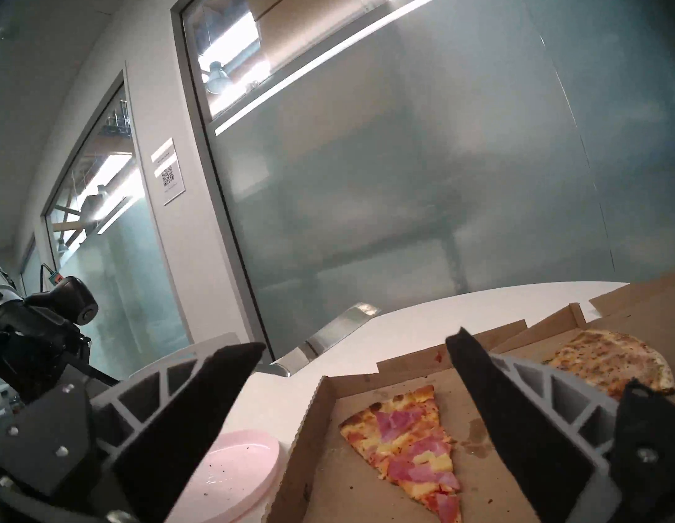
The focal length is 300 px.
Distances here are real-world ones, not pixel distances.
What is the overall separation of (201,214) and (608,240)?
1587 millimetres

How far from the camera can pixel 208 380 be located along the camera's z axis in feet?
0.271

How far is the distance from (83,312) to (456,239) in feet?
3.061

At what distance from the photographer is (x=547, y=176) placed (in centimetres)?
77.5

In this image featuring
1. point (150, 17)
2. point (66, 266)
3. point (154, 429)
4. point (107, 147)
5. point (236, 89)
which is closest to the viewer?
point (154, 429)

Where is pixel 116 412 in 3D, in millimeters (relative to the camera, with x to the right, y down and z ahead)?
(-52, 35, 63)

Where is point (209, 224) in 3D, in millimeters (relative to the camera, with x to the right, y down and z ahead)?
(-607, -178, 1416)

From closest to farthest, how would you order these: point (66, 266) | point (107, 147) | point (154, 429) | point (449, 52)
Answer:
point (154, 429), point (449, 52), point (107, 147), point (66, 266)

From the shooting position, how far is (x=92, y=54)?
1884mm

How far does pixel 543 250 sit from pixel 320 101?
92.2cm

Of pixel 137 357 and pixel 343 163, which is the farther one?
pixel 137 357

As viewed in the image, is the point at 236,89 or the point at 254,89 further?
the point at 236,89

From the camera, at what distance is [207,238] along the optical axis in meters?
1.439

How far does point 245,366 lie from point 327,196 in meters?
1.095

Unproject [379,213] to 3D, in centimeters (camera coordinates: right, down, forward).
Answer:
(14.6, -17.2, 106.4)

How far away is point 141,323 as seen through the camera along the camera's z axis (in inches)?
87.26

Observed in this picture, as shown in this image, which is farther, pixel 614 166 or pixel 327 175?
pixel 327 175

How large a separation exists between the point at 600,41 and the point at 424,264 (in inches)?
33.67

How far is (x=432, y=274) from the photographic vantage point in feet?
3.288

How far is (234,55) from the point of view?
1.350 metres

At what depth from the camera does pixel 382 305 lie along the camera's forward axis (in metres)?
1.118

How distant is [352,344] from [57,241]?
3907 mm

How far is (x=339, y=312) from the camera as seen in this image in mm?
1224
